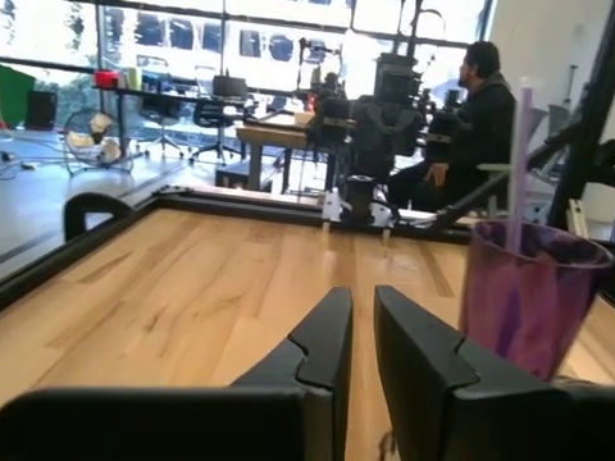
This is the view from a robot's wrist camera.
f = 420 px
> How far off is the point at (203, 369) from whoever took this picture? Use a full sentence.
The estimated depth of the point at (203, 369) from the camera is 14.7 inches.
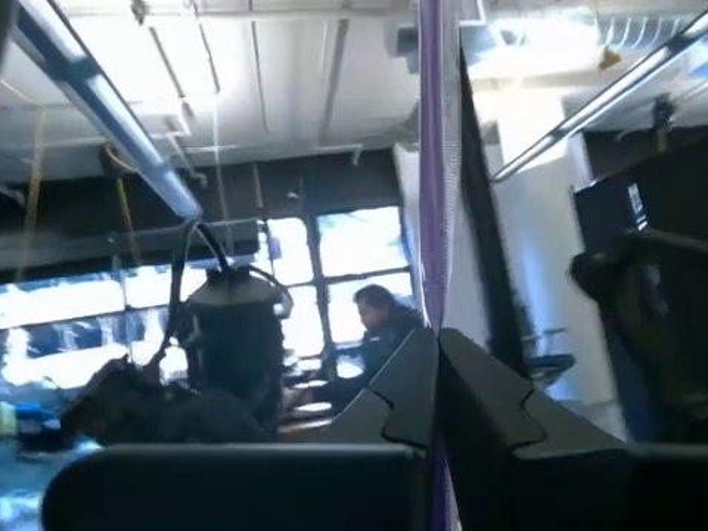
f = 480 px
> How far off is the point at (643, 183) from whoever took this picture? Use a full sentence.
The estimated depth of the point at (643, 183) from the camera is 104.0 inches.
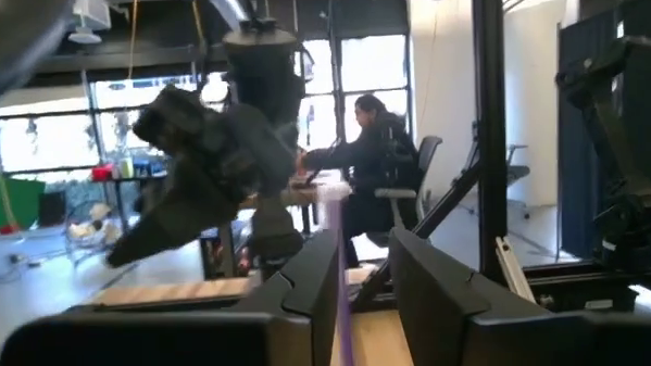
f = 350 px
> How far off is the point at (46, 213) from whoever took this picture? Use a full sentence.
The estimated depth of the point at (46, 213) from the camera is 166.3 inches.
